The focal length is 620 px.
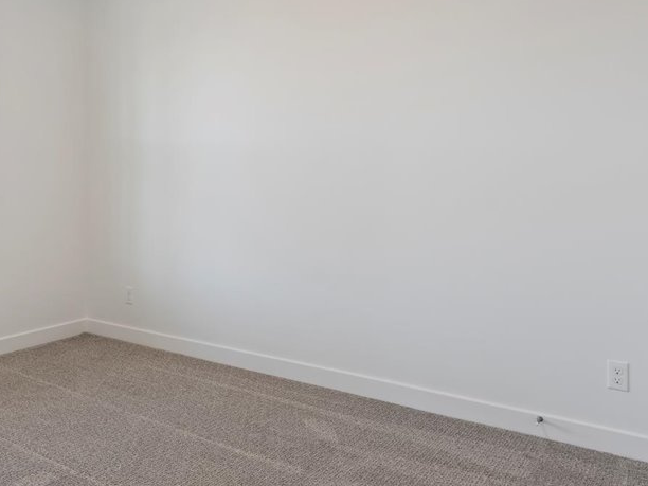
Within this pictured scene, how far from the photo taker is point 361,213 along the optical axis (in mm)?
3452

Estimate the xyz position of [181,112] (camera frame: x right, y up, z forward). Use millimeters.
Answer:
(-969, 881, 4025)

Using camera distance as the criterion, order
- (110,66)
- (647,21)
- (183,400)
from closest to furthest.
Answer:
1. (647,21)
2. (183,400)
3. (110,66)

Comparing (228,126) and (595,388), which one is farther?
(228,126)

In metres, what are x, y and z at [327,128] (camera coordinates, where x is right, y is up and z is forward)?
(0.01, 0.65, 3.51)

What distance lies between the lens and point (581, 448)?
9.84 feet

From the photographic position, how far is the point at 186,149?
4.03 meters

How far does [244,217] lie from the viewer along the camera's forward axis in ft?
12.6

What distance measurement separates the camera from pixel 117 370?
12.3 ft

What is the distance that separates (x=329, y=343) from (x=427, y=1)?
191 centimetres

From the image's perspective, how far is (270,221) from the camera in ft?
12.3

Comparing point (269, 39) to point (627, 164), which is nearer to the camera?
point (627, 164)

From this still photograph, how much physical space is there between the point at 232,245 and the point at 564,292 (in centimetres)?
188

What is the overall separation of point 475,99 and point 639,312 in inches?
45.8

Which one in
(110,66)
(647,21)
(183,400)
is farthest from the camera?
(110,66)

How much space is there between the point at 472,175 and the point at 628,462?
1.37 m

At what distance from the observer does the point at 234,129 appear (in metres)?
3.83

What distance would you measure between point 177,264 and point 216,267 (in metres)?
0.34

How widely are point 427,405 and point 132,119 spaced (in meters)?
2.69

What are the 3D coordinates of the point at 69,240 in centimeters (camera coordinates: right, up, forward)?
(-191, 1, 440)

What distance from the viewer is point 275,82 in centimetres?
365

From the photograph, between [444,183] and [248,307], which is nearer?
[444,183]

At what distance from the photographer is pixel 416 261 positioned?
332cm
